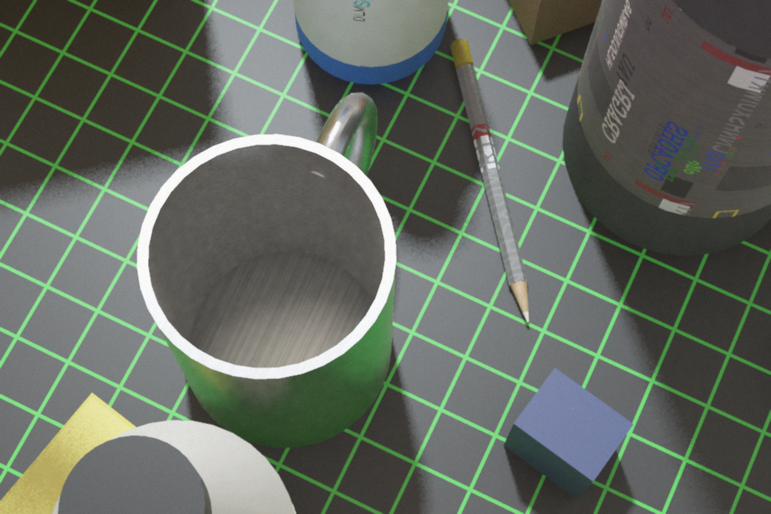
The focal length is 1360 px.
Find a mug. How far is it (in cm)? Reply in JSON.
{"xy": [277, 279], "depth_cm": 49.7}
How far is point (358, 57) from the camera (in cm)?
50.6
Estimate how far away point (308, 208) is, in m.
0.455
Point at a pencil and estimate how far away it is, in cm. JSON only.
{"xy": [491, 173], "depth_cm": 50.8}
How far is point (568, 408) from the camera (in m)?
0.449
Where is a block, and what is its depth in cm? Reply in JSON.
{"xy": [567, 434], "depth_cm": 44.6}
